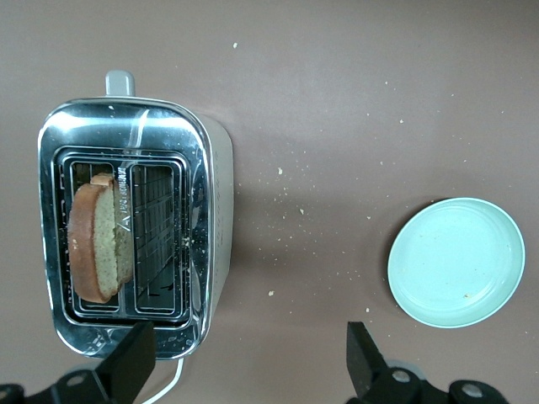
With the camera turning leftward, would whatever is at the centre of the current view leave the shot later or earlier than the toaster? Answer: earlier
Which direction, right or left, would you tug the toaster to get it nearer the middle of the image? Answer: right
